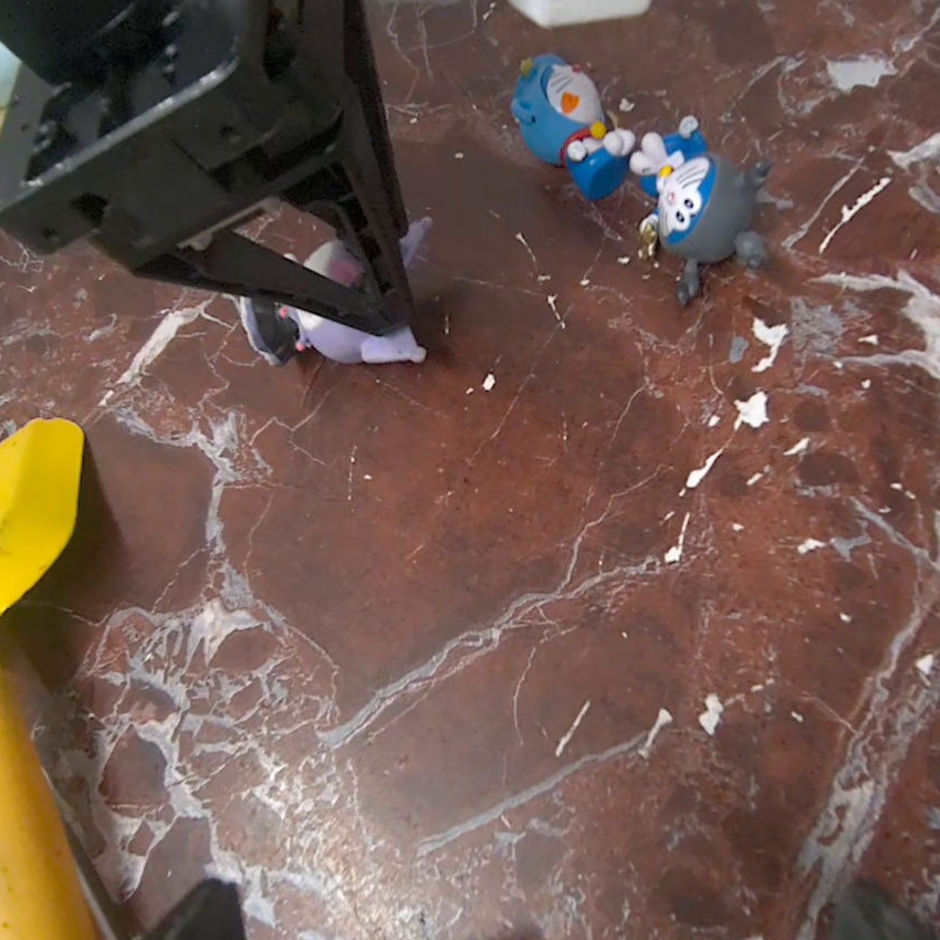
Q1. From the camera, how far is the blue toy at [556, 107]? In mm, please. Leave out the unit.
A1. 247

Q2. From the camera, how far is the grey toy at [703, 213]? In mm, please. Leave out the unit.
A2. 217

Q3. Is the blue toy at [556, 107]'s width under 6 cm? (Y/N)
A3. Y

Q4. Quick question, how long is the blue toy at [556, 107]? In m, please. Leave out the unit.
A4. 0.051

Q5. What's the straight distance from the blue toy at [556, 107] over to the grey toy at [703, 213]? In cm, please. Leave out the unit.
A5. 6.7

